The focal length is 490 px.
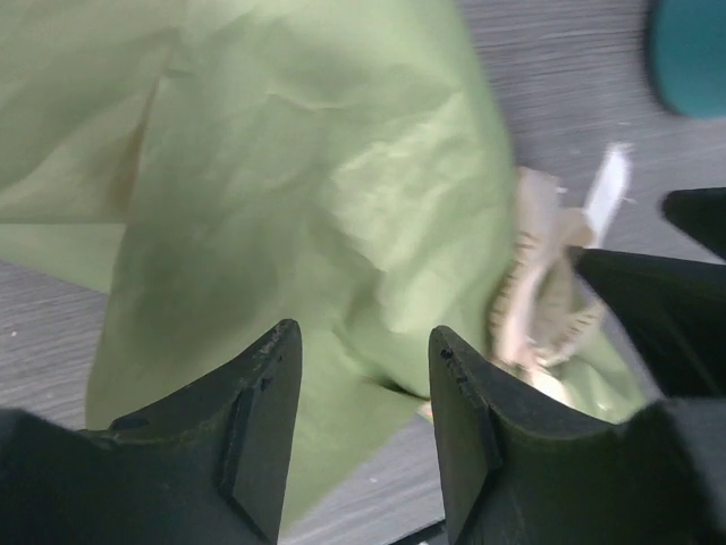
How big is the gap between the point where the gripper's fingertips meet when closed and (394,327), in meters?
0.030

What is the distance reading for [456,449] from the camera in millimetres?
95

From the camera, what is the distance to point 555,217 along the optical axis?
230 mm

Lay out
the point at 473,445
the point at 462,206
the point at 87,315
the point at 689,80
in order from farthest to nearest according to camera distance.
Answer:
the point at 689,80, the point at 87,315, the point at 462,206, the point at 473,445

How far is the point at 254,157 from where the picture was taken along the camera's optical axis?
0.111 meters

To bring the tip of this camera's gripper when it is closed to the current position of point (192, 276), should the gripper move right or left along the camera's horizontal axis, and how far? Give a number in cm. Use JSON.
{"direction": "left", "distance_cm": 4.1}

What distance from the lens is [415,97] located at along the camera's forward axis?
12.8 cm

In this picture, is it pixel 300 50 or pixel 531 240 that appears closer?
pixel 300 50

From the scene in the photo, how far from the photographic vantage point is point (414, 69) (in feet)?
0.401

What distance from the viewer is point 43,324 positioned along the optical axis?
0.205 meters

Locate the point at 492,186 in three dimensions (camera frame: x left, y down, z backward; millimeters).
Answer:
(-46, -30, -172)

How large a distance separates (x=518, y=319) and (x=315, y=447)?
101 millimetres

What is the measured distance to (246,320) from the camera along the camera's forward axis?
145 millimetres

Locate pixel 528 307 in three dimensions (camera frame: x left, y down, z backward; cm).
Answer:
(-7.3, 1.5, -21.4)

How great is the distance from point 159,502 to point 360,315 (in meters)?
0.124

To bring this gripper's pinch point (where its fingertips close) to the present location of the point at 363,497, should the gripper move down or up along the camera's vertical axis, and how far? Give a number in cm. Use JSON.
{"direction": "down", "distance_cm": 11.2}

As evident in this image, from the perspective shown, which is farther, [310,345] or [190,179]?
[310,345]

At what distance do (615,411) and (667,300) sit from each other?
0.132 m

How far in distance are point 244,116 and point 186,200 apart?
0.022 metres

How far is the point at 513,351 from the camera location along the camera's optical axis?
0.699 ft

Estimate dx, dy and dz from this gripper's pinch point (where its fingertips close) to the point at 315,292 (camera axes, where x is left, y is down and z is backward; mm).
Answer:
(15, -12, -13)

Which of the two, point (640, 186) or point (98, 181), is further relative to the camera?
point (640, 186)

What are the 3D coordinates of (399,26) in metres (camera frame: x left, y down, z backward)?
(-0.009, -0.057, -0.114)

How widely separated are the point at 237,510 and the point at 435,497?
10.11 inches

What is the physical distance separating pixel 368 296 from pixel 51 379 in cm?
14.5

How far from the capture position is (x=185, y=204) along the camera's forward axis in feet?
0.348

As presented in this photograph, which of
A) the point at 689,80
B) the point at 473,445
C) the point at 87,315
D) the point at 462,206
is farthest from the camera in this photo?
the point at 689,80
